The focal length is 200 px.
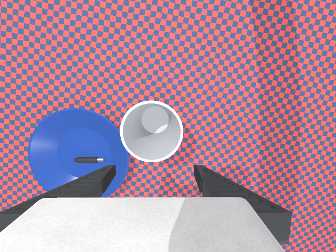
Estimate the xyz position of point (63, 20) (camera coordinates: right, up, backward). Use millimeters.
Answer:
(-154, 156, -289)

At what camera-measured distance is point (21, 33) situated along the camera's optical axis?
0.291 meters

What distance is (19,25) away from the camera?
289 mm

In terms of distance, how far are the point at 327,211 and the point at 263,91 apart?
0.256m

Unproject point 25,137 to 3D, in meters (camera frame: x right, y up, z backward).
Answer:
(-0.231, -0.019, -0.319)

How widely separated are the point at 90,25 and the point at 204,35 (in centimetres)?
17.1

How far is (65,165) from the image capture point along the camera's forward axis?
0.325 meters

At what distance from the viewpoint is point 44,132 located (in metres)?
0.301

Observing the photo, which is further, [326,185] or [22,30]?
[326,185]

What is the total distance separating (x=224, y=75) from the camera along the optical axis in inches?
12.15

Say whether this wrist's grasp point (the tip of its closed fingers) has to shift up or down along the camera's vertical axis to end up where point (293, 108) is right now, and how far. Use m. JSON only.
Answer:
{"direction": "up", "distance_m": 0.064}

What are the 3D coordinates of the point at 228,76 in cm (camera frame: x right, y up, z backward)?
(9.5, 7.8, -30.9)

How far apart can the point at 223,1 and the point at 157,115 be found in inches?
7.68

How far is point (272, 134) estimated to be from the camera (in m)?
0.328

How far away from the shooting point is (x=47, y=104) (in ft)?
1.018

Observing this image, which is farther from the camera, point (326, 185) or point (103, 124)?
point (326, 185)

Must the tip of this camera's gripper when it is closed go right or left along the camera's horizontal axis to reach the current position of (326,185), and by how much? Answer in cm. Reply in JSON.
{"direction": "right", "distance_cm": 29.0}

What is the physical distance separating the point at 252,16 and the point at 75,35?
0.875ft

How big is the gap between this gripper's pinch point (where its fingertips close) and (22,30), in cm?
30.1

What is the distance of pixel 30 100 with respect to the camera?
1.012ft

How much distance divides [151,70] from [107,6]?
11.0 cm

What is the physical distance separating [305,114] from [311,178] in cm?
11.5

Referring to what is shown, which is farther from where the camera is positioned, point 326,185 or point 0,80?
point 326,185

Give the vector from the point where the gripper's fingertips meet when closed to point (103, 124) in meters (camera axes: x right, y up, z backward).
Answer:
(-0.088, 0.037, -0.145)

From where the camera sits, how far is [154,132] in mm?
318
